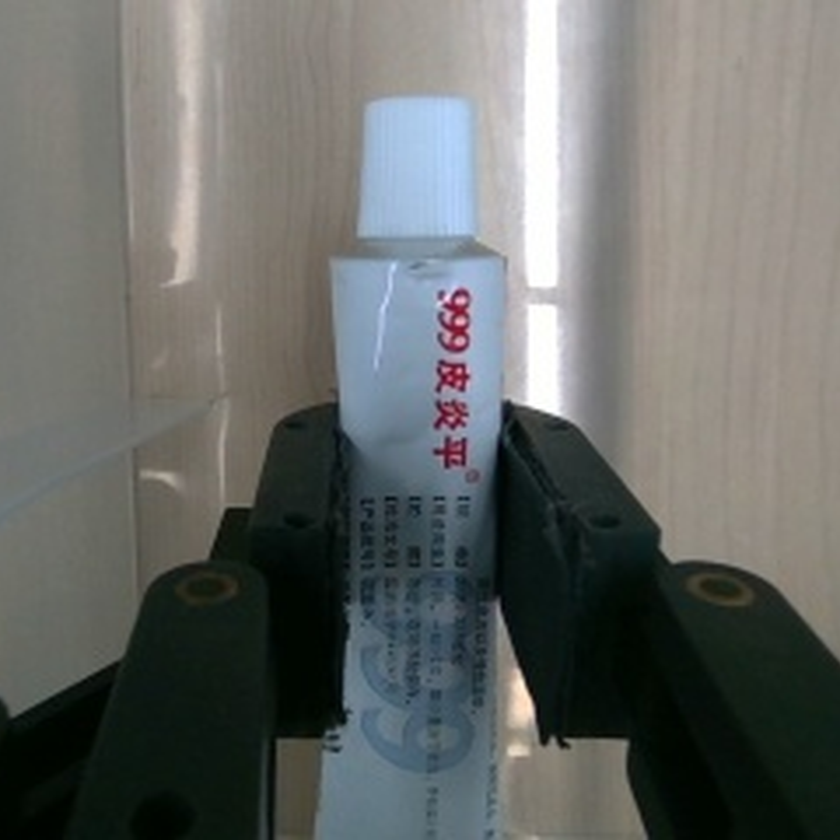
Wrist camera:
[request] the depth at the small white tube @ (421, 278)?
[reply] 8.9 centimeters
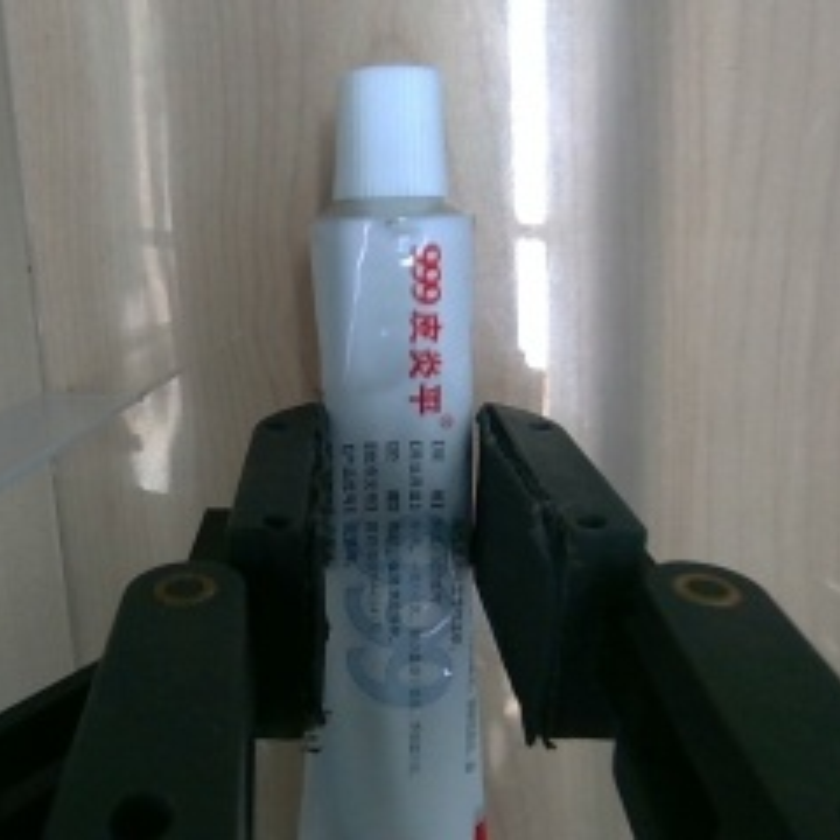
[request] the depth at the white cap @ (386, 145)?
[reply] 8.6 centimeters
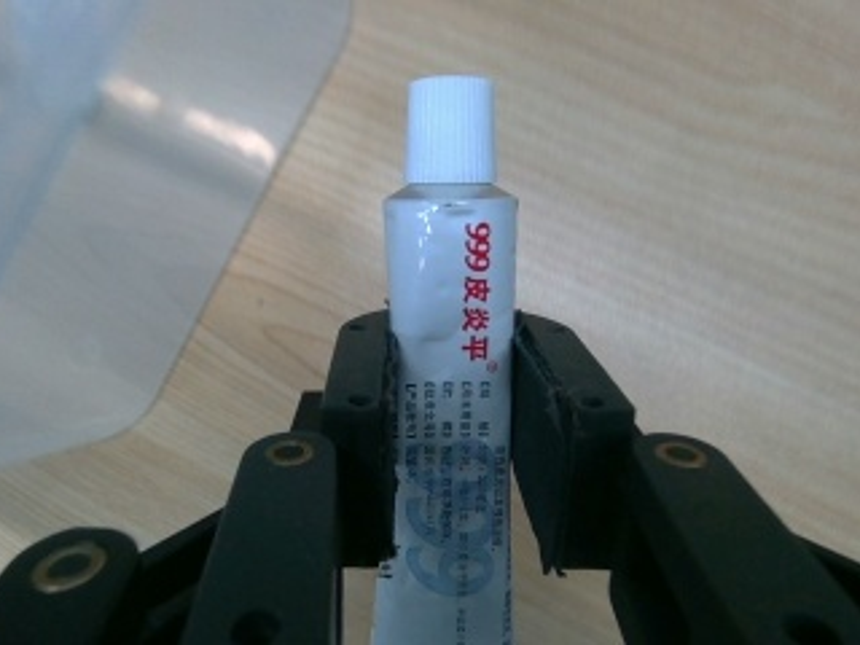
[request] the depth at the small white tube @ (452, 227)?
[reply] 8.9 centimeters
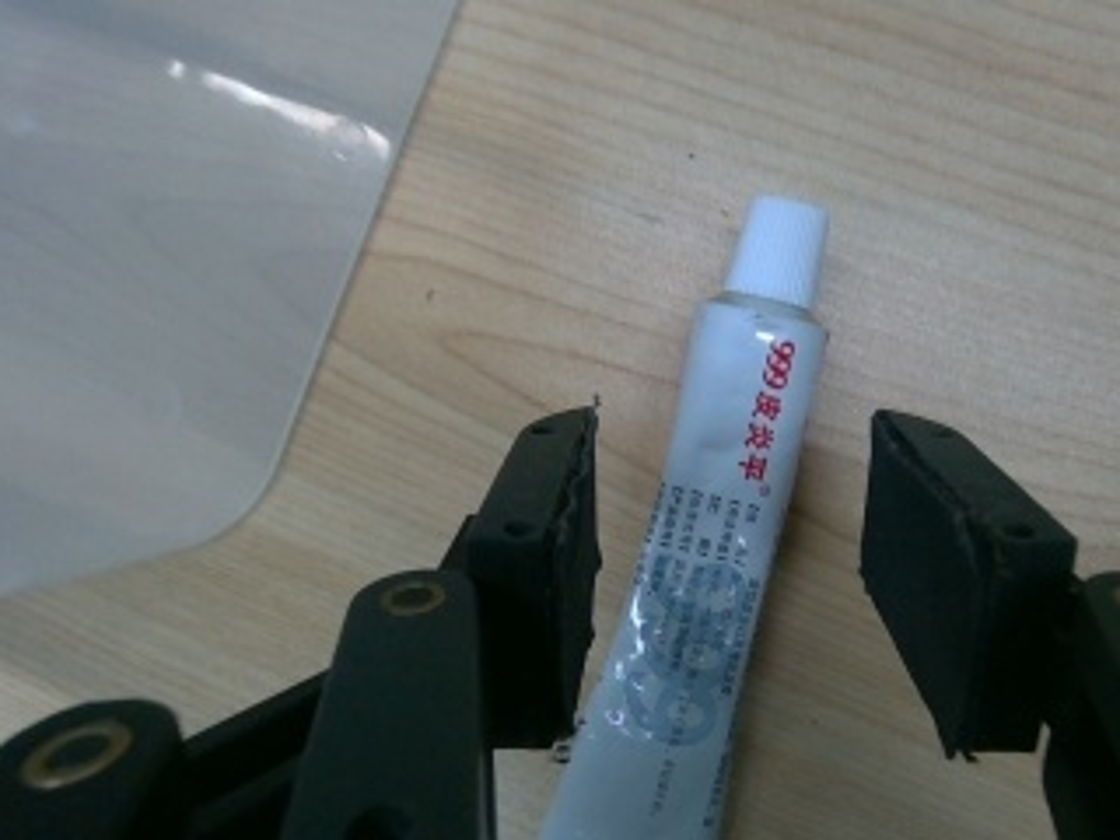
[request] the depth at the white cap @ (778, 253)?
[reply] 12.0 centimeters
